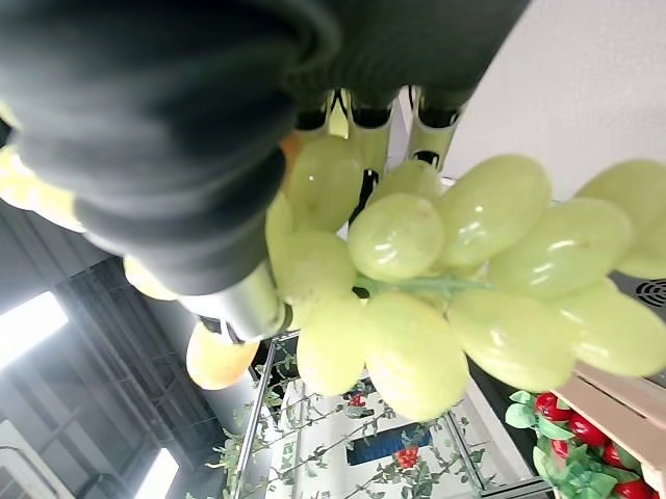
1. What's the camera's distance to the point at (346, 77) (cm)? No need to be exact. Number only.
7
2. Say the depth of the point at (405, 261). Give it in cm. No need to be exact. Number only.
9
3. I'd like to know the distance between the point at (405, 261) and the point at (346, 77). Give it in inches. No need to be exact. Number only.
2
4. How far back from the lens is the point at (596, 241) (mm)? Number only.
81
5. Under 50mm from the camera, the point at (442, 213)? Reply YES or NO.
NO
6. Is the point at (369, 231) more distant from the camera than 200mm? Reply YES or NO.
NO
